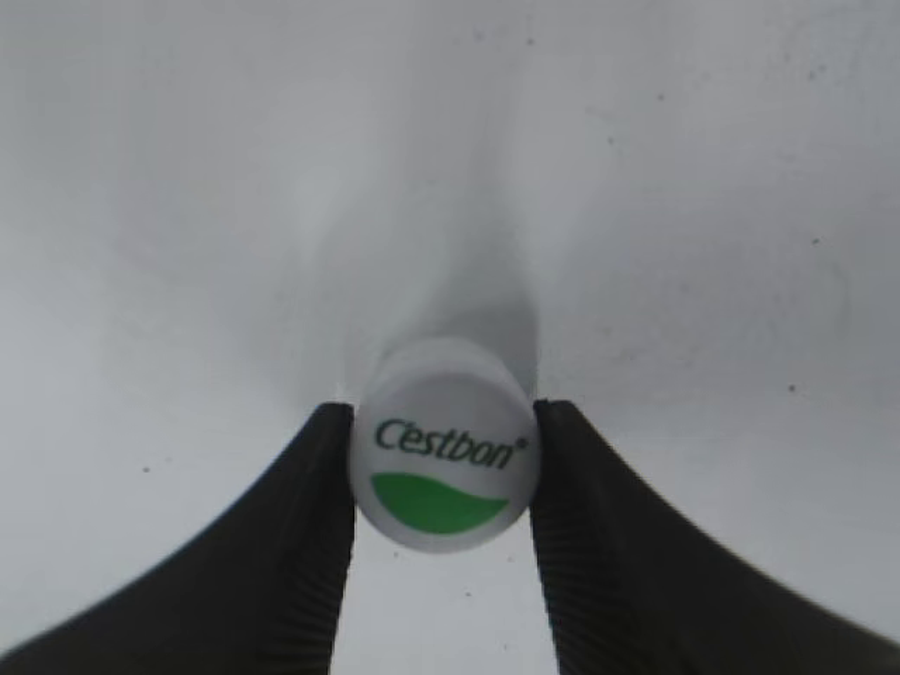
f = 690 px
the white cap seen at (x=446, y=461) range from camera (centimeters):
10.4
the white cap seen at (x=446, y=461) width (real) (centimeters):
2.9
